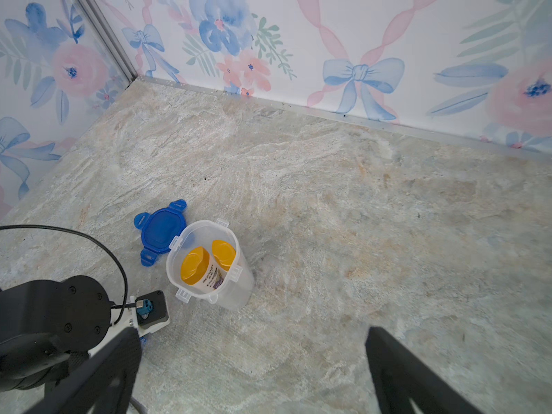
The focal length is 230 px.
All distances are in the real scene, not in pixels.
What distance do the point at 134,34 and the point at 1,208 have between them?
53.8 centimetres

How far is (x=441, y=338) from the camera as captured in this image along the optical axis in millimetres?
323

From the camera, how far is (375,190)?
0.434 m

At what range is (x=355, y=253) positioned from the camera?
15.02 inches

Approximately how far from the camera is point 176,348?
0.333m

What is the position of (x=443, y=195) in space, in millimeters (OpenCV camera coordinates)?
(282, -18, 420)

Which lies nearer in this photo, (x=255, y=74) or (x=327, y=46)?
(x=327, y=46)

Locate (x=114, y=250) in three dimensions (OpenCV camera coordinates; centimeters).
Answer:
(-30.6, 7.6, 41.5)

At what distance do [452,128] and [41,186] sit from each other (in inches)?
35.38

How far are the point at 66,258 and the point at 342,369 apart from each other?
51.0cm

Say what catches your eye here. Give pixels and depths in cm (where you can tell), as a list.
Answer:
- blue lid (158, 233): 41.6 cm
- clear plastic cup (238, 297)
- slim yellow-capped tube (224, 252): 26.9 cm
- short yellow-capped bottle (196, 266): 26.4 cm

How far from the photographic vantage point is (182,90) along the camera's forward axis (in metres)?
0.632

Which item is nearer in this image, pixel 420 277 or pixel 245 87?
pixel 420 277

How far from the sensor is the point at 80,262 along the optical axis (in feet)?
1.343

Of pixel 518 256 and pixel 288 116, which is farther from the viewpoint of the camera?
pixel 288 116

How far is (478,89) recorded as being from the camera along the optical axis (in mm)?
409

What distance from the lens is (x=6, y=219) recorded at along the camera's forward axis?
473 mm

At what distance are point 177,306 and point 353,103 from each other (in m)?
0.502
